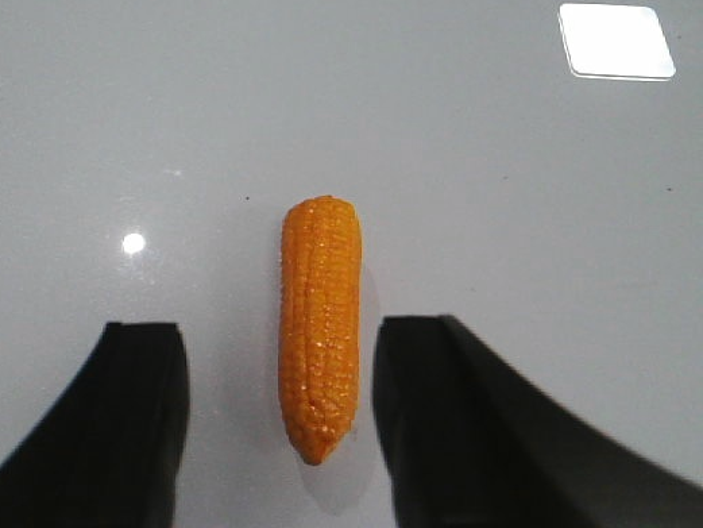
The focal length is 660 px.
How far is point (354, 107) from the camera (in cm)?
45.2
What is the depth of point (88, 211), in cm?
40.6
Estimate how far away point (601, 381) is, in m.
0.34
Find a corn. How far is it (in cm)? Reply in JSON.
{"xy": [317, 358], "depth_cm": 30.8}
